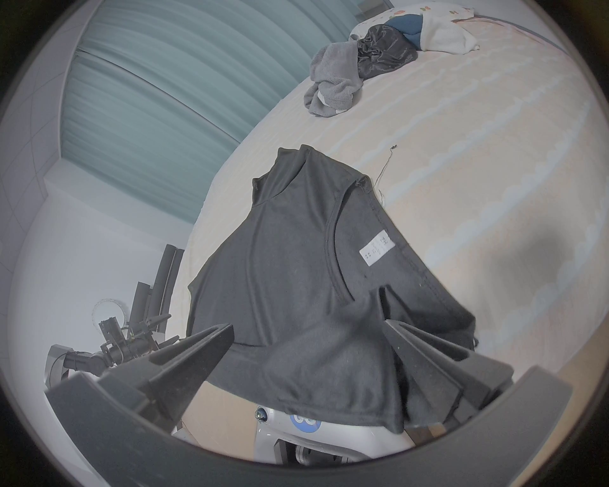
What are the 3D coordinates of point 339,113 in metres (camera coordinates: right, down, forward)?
(0.078, -0.281, 0.291)

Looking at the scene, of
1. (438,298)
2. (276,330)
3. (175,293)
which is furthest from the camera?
(175,293)

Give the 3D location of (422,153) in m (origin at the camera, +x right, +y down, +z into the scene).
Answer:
(0.133, -0.102, 0.145)

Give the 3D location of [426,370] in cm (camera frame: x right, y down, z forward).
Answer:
(5.0, 5.1, 4.6)

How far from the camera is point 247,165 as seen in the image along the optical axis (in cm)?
59.8

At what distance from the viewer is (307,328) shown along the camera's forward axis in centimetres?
15.9

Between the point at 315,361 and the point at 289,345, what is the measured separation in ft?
0.13

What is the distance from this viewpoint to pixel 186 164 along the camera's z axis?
148.7cm

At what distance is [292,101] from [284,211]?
717 mm

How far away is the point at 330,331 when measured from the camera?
0.14 meters

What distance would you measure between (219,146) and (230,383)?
1.83 m

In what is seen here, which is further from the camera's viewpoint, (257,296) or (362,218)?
(257,296)

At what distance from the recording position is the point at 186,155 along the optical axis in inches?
55.12

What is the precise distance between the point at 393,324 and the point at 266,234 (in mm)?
244

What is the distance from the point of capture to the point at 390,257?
0.14 metres

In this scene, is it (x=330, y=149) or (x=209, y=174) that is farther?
(x=209, y=174)

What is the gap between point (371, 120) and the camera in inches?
8.56

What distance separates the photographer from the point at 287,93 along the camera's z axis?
106.0 centimetres

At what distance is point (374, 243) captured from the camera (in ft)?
0.50

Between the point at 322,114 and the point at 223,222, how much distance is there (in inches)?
16.97

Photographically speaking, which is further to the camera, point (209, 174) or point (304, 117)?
point (209, 174)

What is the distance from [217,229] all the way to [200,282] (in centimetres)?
19.2

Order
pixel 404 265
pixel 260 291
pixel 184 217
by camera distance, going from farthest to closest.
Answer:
pixel 184 217, pixel 260 291, pixel 404 265
